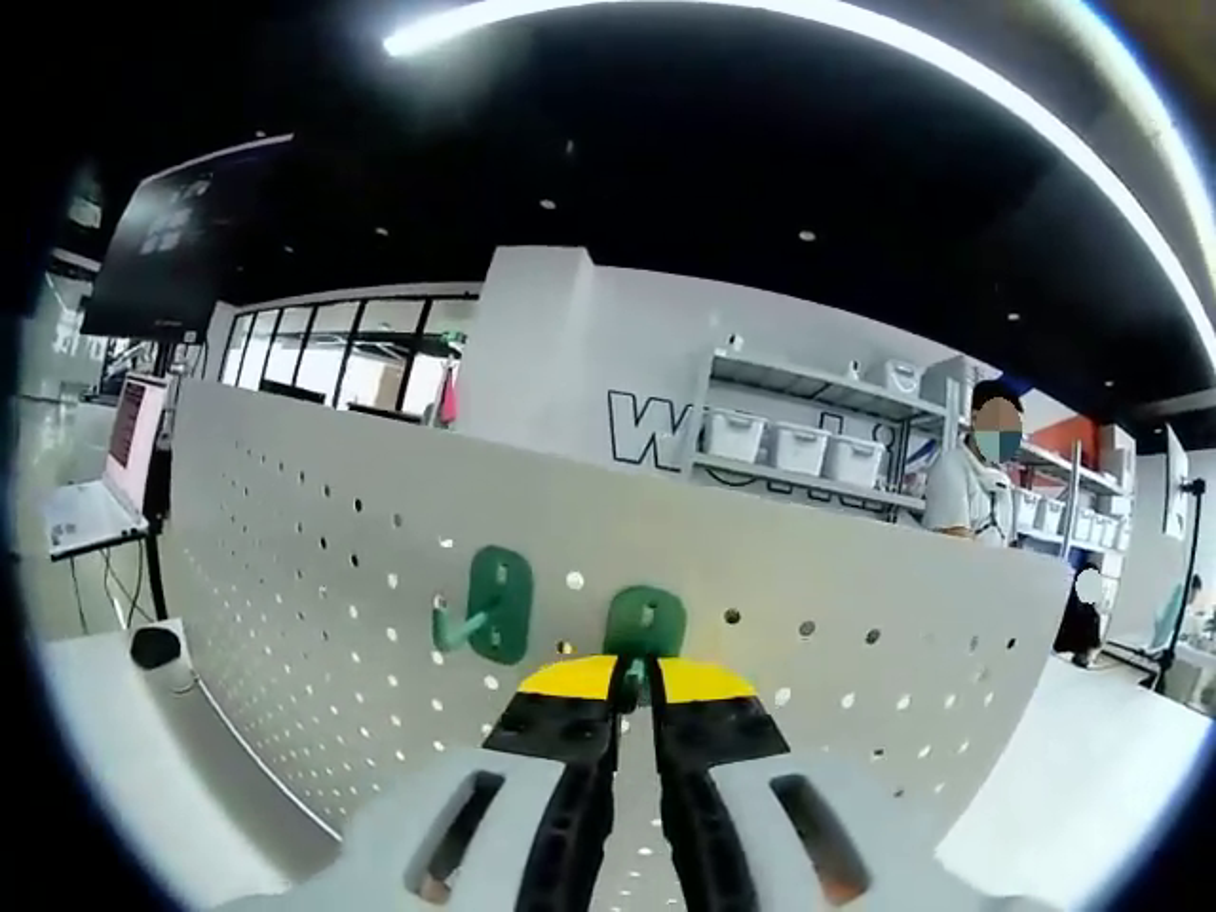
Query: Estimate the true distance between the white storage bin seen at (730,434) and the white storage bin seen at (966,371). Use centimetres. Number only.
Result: 168.6
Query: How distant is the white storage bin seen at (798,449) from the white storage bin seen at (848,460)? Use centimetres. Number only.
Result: 29.6
